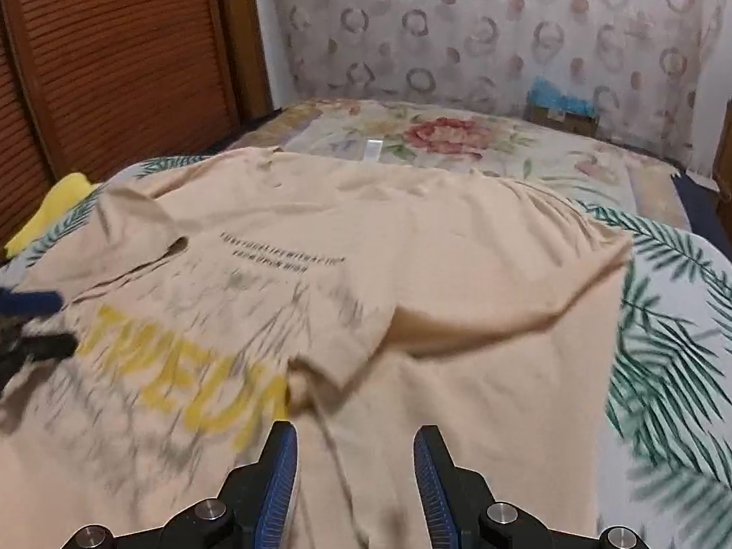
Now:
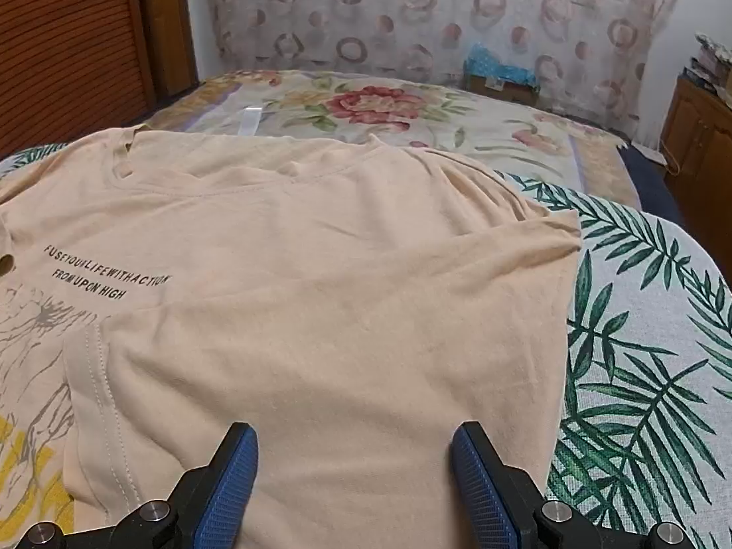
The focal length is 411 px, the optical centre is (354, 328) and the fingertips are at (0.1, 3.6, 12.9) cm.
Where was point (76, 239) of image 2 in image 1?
[249, 229]
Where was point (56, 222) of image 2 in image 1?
[224, 215]
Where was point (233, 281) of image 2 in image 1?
[395, 264]
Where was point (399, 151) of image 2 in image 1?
[494, 181]
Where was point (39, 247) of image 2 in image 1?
[211, 233]
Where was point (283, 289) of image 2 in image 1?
[430, 271]
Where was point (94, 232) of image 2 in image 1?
[265, 225]
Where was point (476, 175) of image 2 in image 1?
[553, 201]
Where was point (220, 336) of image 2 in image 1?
[389, 302]
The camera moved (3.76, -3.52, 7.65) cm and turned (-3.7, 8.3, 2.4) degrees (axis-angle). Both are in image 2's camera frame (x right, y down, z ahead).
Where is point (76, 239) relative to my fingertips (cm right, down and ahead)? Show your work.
Match in image 1: (249, 229)
Lens distortion: too large to triangulate
Depth ≈ 19.1 cm
Right of the camera ≈ -15.8 cm
Down from the camera ≈ -5.1 cm
Offset = (right, down, depth) − fingertips = (-15.8, -5.1, 19.1) − (0.1, 3.6, 12.9) = (-15.9, -8.7, 6.2) cm
Would closing now pinch that exact spot? no
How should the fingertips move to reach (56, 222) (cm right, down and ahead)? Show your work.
Match in image 1: (224, 215)
Lens distortion: too large to triangulate
Depth ≈ 20.3 cm
Right of the camera ≈ -18.8 cm
Down from the camera ≈ -6.8 cm
Offset = (right, down, depth) − fingertips = (-18.8, -6.8, 20.3) − (0.1, 3.6, 12.9) = (-18.9, -10.4, 7.4) cm
Would closing now pinch that exact spot? no
